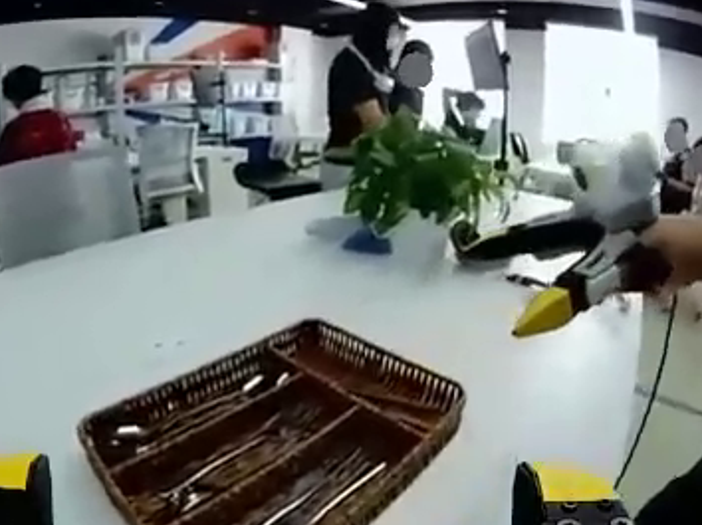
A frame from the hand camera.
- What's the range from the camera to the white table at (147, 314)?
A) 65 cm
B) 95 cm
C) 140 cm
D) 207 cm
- A) 65 cm
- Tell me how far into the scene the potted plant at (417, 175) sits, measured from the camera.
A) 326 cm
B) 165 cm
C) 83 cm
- C) 83 cm
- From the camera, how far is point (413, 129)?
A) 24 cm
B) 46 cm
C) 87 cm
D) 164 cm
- C) 87 cm
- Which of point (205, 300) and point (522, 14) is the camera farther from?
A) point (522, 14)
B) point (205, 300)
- A) point (522, 14)
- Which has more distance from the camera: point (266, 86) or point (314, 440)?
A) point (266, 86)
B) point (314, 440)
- A) point (266, 86)
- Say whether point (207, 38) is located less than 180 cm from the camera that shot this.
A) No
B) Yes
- A) No
